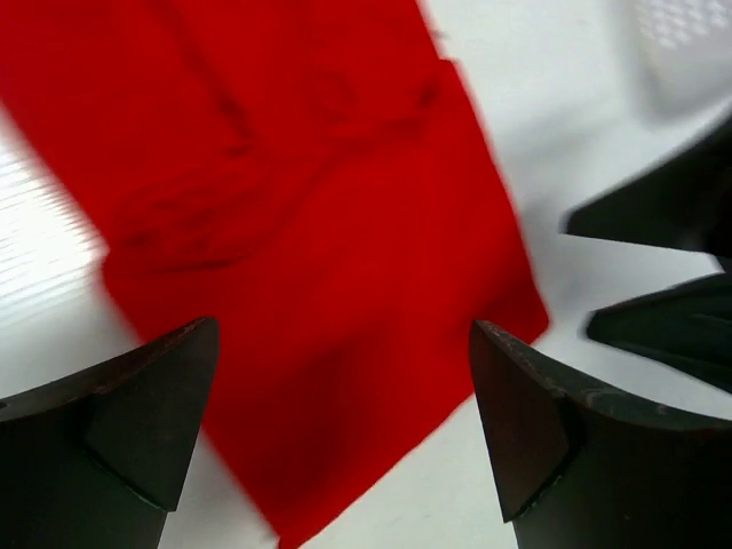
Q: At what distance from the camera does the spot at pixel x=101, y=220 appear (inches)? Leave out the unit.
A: 7.6
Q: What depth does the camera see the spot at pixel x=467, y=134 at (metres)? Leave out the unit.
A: 0.283
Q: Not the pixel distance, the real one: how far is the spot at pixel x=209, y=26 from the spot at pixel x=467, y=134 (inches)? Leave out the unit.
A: 6.3
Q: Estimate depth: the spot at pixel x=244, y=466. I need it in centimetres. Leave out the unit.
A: 22.1
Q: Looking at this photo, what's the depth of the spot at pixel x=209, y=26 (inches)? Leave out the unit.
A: 8.3
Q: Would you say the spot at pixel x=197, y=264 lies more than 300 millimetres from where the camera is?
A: Nope
